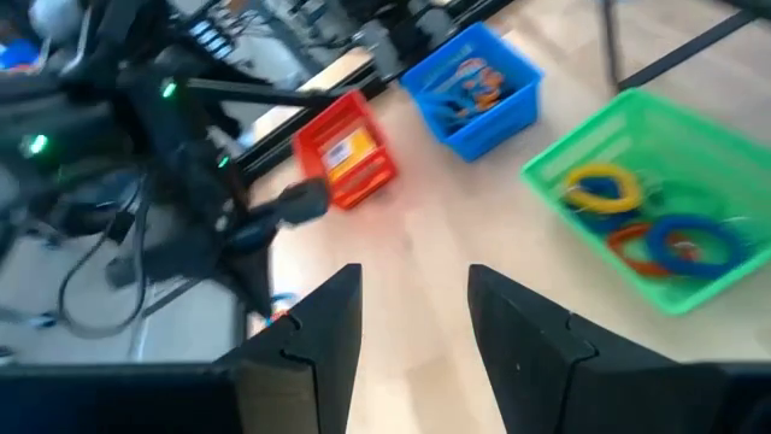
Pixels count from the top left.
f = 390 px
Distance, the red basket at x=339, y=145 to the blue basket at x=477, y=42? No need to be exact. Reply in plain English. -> My estimate is 9 inches.
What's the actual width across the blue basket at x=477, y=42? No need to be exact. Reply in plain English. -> Around 4 inches, I'd say.
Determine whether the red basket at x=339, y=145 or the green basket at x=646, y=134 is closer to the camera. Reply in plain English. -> Should be the green basket.
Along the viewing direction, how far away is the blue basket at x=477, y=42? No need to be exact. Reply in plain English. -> Looks like 19 inches.
